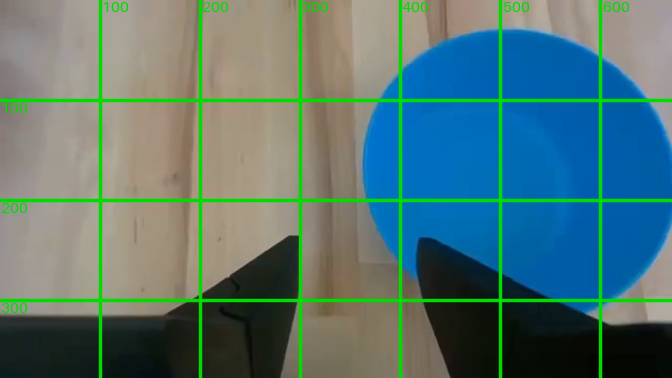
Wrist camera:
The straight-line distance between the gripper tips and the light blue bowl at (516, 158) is 11.8 cm.
